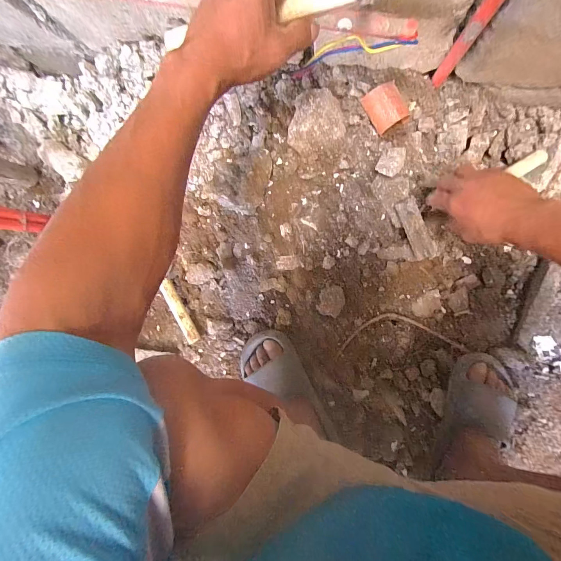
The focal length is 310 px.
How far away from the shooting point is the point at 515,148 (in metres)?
0.595

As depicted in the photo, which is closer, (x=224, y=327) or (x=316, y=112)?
(x=316, y=112)

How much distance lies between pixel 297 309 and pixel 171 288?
256 mm

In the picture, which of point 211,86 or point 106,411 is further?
point 211,86

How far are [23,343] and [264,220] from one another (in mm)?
491

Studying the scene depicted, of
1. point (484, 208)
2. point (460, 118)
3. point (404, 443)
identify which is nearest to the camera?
point (484, 208)

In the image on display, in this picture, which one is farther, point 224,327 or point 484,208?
point 224,327

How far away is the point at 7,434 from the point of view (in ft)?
0.513

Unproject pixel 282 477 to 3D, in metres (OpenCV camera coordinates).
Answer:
(0.002, 0.171, 0.269)

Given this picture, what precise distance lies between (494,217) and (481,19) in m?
0.249

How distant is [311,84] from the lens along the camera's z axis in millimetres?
555

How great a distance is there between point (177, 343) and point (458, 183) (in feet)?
1.935

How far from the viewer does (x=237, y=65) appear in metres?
0.289

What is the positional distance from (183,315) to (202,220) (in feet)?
0.653

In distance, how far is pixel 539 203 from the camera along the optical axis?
0.346 m

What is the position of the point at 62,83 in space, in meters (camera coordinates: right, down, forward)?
(-0.499, -0.451, 0.714)

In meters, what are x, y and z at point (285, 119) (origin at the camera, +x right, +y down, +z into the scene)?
(0.009, -0.296, 0.572)

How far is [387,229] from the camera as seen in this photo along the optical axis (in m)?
0.573

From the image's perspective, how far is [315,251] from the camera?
0.585m

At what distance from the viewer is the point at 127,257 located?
226 mm

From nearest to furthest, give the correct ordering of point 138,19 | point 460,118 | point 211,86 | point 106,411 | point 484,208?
point 106,411 → point 211,86 → point 484,208 → point 138,19 → point 460,118

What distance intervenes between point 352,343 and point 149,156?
1.707 feet

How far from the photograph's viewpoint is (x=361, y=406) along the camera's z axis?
639 mm
